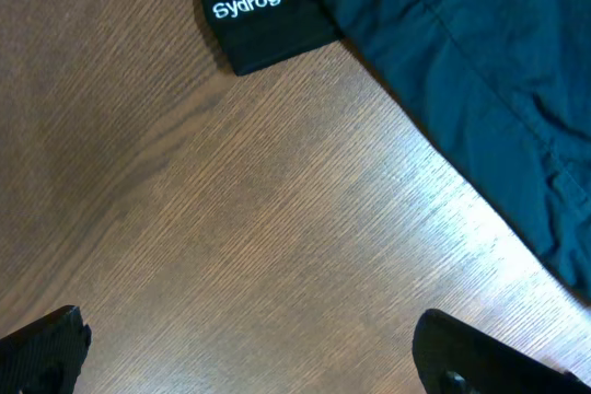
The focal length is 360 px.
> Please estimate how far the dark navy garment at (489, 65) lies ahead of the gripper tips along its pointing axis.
about 0.156 metres
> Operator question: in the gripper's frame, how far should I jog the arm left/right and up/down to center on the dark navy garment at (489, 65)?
0.144 metres to the right and 0.055 metres up
